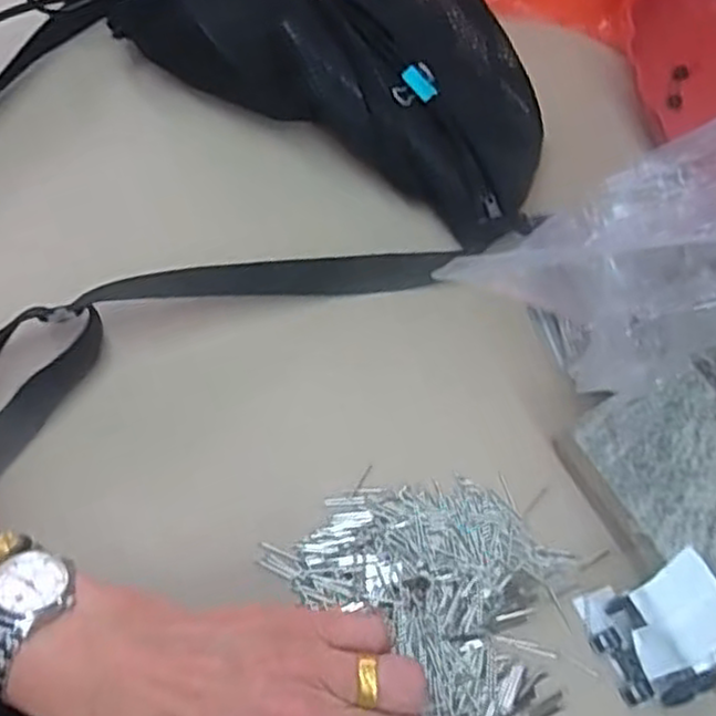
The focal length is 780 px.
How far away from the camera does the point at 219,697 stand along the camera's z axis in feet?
0.94

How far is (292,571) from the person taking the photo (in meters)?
0.37

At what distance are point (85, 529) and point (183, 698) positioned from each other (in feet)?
0.35

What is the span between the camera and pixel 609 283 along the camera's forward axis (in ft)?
1.01

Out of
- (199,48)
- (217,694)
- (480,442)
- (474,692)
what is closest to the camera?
(217,694)

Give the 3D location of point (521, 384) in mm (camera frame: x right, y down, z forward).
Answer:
(87, 14, 422)

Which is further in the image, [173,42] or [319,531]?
[173,42]

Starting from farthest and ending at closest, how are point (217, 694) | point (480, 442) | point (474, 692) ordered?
point (480, 442)
point (474, 692)
point (217, 694)

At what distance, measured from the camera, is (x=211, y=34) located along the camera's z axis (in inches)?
16.87

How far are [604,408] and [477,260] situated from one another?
11.6 cm

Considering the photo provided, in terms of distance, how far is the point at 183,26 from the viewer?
1.422 feet

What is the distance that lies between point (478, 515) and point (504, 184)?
18.5 centimetres

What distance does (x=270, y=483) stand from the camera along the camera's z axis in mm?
387

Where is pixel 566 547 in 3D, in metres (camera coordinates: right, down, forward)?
(0.100, 0.092, 0.388)

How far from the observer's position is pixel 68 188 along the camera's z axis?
0.46 meters

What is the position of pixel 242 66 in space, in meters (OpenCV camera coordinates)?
(-0.067, -0.168, 0.444)

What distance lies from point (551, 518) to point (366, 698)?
14.4cm

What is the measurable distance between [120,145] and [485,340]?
250 millimetres

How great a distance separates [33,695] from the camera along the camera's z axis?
0.29 metres

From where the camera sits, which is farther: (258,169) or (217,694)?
(258,169)

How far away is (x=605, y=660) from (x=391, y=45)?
1.067 ft

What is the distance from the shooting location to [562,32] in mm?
540

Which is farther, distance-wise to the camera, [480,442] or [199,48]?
[199,48]
